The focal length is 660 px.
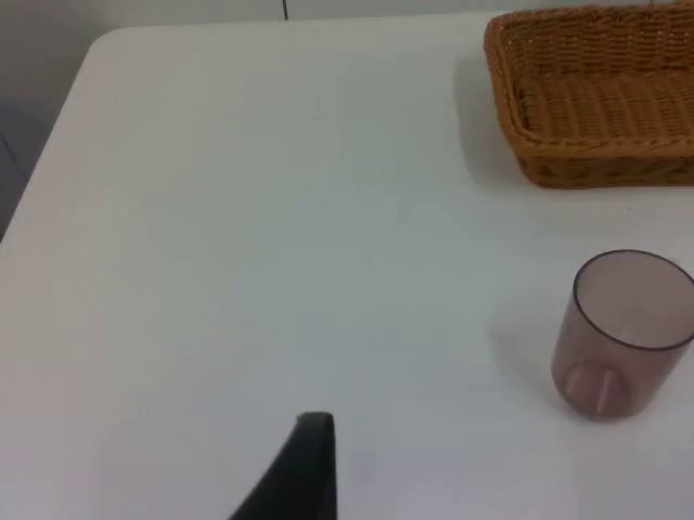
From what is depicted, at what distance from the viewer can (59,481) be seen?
16.06 inches

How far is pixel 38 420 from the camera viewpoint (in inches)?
17.09

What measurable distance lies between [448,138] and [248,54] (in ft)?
0.811

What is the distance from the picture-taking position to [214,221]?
0.547 m

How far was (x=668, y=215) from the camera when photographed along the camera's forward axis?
1.739 feet

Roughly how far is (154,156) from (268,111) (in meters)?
0.117

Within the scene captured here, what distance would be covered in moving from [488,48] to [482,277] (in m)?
0.232

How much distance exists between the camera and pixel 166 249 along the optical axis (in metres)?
0.528

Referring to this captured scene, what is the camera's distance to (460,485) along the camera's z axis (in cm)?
39.6

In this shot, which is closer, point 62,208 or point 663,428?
point 663,428

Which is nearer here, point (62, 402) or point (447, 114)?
point (62, 402)

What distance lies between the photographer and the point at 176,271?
1.685 feet

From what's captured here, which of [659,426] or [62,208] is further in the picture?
[62,208]

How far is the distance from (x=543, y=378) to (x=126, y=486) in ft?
0.890

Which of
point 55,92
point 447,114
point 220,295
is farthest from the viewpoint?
point 55,92

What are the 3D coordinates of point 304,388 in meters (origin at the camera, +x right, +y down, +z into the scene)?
(-0.031, 0.078, 0.442)

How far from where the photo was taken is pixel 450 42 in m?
0.706

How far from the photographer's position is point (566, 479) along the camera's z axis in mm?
396

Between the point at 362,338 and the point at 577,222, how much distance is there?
0.661 ft

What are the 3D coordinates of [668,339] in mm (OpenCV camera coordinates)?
(187, 40, 395)

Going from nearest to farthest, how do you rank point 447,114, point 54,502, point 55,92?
1. point 54,502
2. point 447,114
3. point 55,92

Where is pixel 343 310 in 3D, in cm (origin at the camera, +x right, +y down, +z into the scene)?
(-0.6, 2.8, 48.3)

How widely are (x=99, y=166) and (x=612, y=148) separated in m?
0.430
